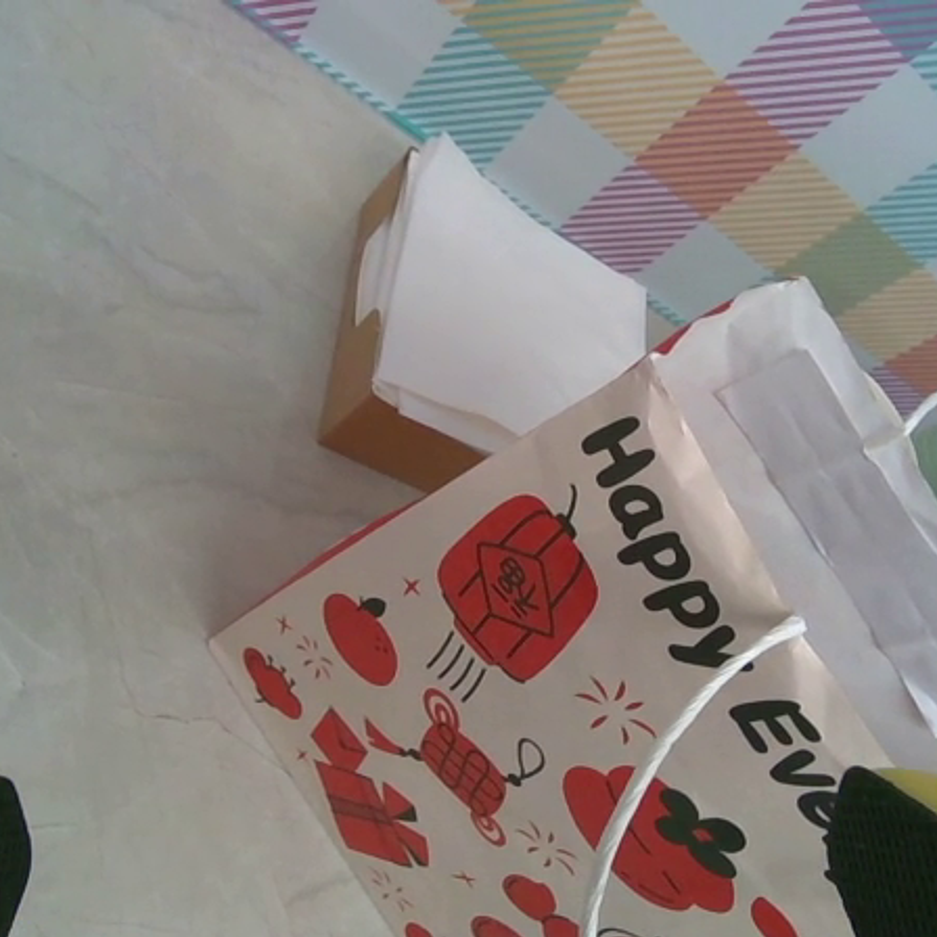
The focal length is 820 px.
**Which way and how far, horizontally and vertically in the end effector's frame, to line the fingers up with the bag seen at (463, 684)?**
right by 0.5 inches / down by 3.8 inches

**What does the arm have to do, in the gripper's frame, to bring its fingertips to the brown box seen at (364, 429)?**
left by 1.2 inches / down by 3.4 inches / forward by 13.8 inches

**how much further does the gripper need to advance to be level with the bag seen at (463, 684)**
roughly 5.7 inches

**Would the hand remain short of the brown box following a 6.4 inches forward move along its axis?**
yes

